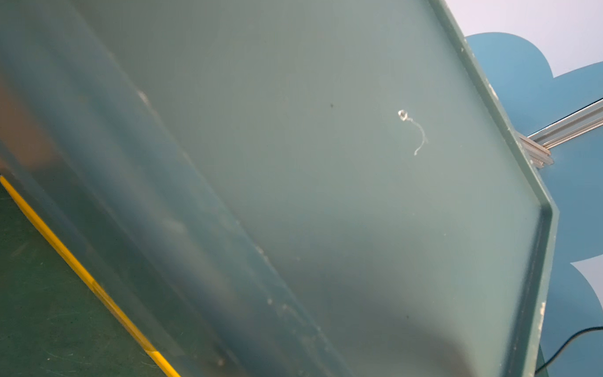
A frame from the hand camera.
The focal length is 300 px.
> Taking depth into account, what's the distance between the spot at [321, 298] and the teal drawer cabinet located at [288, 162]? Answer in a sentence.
The teal drawer cabinet located at [288, 162] lies at a distance from the spot at [321, 298] of about 0.033 m.
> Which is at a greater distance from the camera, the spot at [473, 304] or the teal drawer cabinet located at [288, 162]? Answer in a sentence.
Out of the spot at [473, 304] and the teal drawer cabinet located at [288, 162], the one further from the camera is the spot at [473, 304].
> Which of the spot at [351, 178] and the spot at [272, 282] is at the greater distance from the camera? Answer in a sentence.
For the spot at [351, 178] versus the spot at [272, 282], the deeper object is the spot at [351, 178].
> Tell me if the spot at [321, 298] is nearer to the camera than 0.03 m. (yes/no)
No
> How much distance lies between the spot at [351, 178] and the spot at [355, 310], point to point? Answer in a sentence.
A string stretched from the spot at [351, 178] to the spot at [355, 310] would measure 0.035 m.
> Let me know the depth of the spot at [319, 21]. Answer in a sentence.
The estimated depth of the spot at [319, 21] from the camera is 0.095 m.
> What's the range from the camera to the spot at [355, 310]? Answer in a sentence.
Measured from the camera, the spot at [355, 310] is 0.077 m away.
